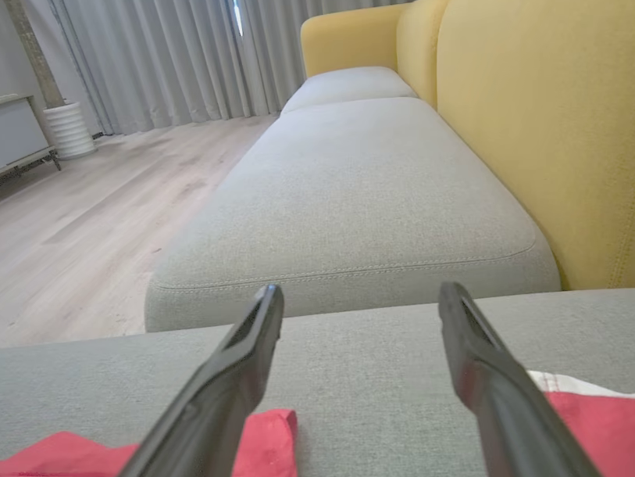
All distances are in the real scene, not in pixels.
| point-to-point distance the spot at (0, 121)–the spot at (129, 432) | 280.9 centimetres |
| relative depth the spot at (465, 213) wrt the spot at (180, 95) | -305.0 centimetres |
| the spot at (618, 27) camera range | 36.5 centimetres |
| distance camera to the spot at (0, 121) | 235.8 centimetres |
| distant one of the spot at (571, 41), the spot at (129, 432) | the spot at (571, 41) |
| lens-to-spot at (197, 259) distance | 53.1 centimetres |
